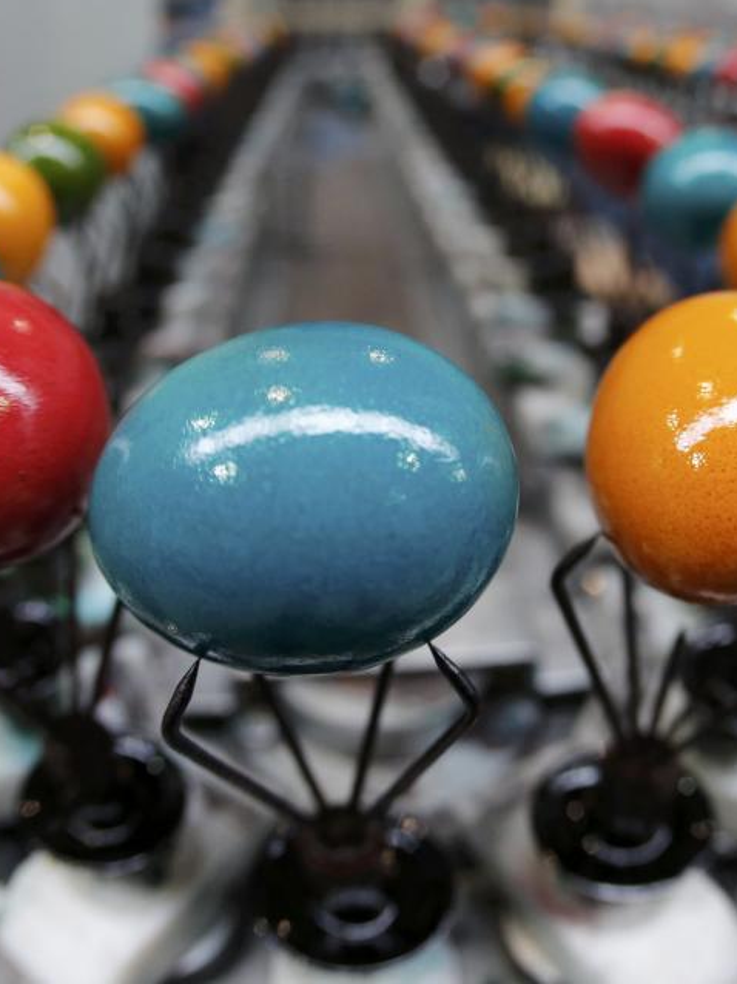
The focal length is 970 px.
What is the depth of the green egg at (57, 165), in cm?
29.3
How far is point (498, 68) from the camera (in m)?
0.629
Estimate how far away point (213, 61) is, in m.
0.739
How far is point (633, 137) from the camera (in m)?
0.314
